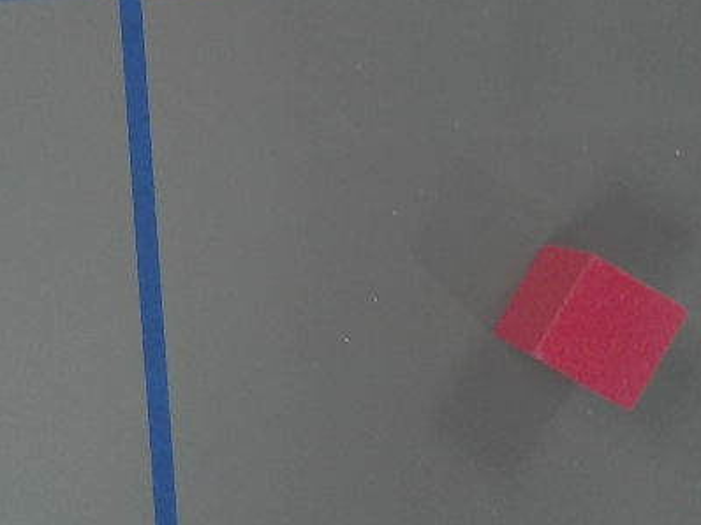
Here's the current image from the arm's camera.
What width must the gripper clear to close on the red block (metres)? 0.065 m
